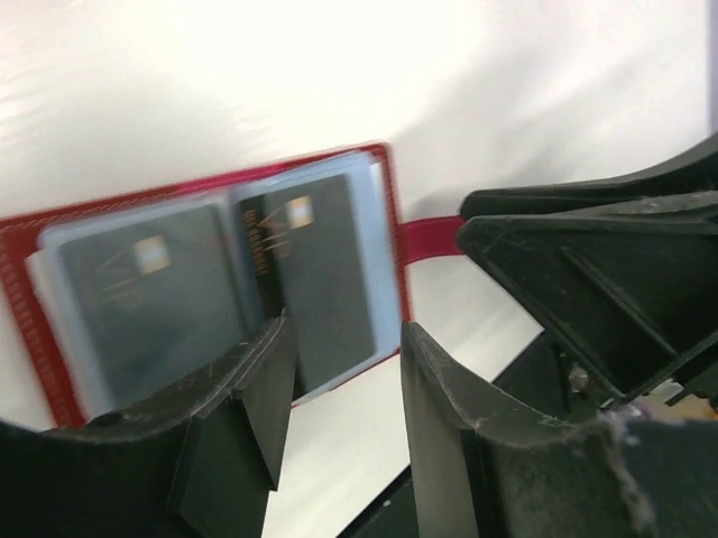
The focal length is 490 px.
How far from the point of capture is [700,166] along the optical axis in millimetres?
196

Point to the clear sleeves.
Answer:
(378, 252)

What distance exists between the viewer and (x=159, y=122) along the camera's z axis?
164 millimetres

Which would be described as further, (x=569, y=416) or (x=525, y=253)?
(x=569, y=416)

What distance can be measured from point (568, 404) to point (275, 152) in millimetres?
305

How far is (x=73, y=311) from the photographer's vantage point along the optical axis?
0.15 meters

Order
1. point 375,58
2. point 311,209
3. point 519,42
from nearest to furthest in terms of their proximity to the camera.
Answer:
point 311,209 → point 375,58 → point 519,42

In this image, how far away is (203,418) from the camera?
7.3 centimetres

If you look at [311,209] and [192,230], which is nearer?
[192,230]

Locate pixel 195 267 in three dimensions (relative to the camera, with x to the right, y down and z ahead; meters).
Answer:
(-0.057, -0.001, 0.170)

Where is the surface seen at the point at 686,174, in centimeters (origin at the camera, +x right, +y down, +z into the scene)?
(13.4, -3.9, 19.8)

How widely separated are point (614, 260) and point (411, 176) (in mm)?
106

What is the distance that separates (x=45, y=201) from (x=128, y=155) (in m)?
0.03

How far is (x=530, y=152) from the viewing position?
304 mm

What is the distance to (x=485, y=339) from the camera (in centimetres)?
30.1

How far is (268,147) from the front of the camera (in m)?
0.19

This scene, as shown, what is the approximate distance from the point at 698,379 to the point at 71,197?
0.700 ft

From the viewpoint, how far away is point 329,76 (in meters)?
0.20
